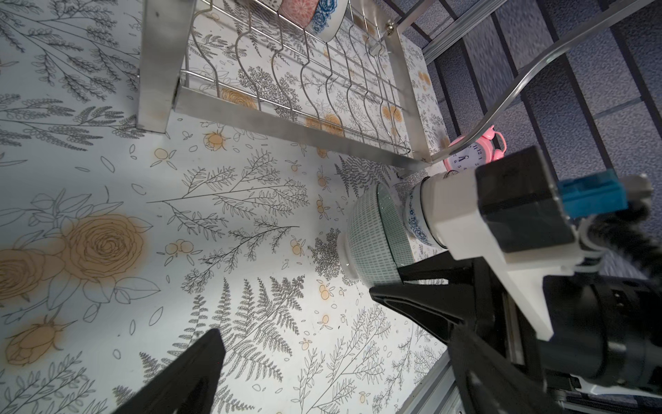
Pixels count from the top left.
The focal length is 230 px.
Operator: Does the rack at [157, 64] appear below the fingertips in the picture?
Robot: no
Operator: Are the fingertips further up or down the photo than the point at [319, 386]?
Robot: up
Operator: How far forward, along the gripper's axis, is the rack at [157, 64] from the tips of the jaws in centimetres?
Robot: 10.1 centimetres
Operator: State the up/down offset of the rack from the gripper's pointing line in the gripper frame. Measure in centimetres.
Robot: up: 9.6 centimetres
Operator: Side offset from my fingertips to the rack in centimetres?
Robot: left: 10.8 centimetres
